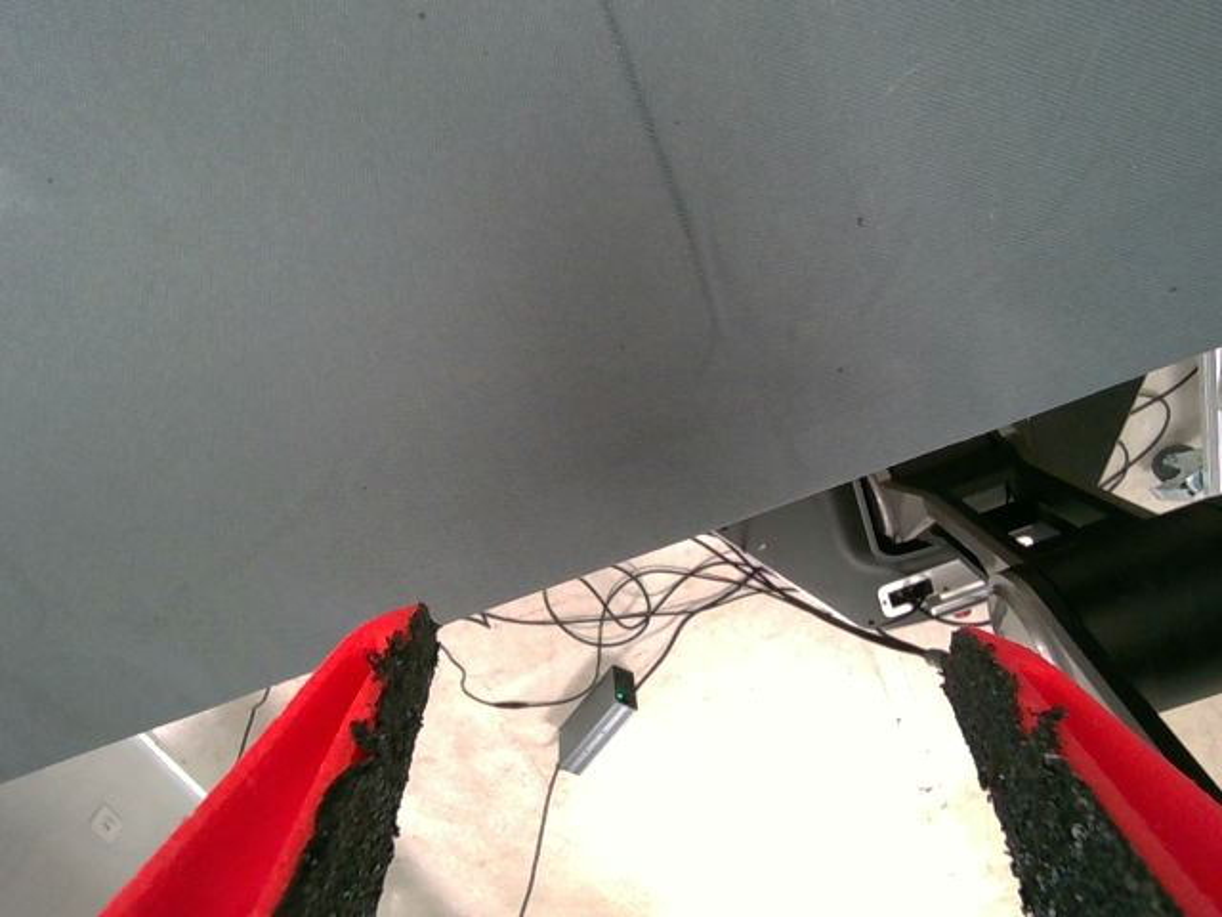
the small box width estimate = 0.08 meters
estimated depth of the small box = 1.26 meters
